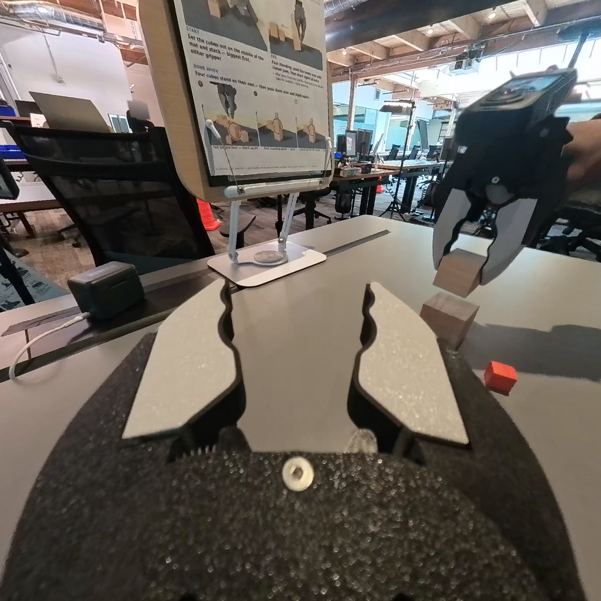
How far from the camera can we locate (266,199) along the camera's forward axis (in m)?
4.434

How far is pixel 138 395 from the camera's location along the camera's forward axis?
0.067 meters

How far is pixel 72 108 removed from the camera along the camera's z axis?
1494 millimetres

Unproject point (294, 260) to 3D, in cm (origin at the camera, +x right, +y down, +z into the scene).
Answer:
(-1.3, -8.6, 54.5)

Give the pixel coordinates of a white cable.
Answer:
(51,330)

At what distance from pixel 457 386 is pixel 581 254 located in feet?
12.780

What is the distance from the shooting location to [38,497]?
0.158ft

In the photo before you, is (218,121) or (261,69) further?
(261,69)

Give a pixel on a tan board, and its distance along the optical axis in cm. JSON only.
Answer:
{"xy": [164, 94], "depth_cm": 30.5}

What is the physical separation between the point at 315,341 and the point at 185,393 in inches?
10.49

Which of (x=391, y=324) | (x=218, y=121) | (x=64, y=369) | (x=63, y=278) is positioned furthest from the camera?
(x=63, y=278)

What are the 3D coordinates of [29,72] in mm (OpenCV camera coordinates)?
(-4432, -3731, 4125)

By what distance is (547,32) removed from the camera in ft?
14.136

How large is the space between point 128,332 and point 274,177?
33.0 centimetres

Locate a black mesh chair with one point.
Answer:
(114, 195)

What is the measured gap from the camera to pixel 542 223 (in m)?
0.226

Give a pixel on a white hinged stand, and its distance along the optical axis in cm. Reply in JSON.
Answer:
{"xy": [266, 257], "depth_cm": 53.9}

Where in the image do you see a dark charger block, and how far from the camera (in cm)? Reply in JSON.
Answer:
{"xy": [105, 289], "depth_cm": 34.2}

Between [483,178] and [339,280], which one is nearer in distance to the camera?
[483,178]

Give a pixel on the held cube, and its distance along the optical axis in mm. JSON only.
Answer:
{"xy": [457, 273], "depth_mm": 283}

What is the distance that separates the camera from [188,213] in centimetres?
73.8

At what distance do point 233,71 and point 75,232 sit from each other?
3.753 m

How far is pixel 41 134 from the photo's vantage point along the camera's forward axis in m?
0.613
